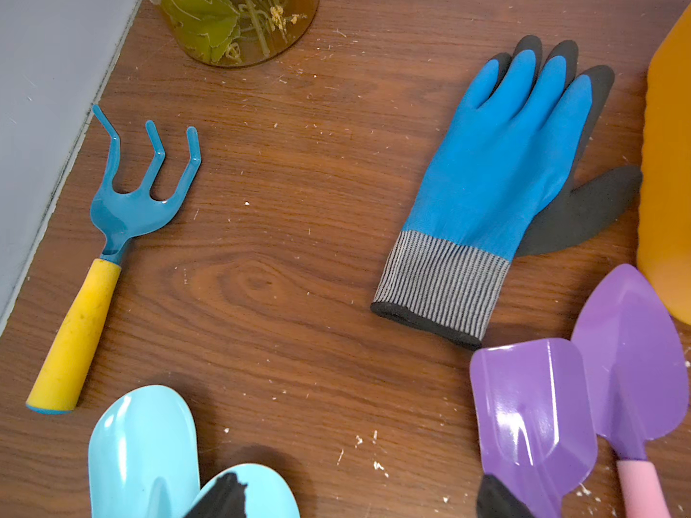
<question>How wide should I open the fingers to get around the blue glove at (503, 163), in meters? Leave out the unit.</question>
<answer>0.083</answer>
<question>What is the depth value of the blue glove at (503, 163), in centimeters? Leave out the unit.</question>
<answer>23.8</answer>
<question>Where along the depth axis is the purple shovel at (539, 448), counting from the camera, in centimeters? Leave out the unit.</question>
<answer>19.7</answer>
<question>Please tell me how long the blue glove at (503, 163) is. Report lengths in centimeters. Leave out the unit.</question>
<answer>23.9</answer>
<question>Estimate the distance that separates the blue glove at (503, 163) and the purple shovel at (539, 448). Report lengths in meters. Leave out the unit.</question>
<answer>0.181</answer>
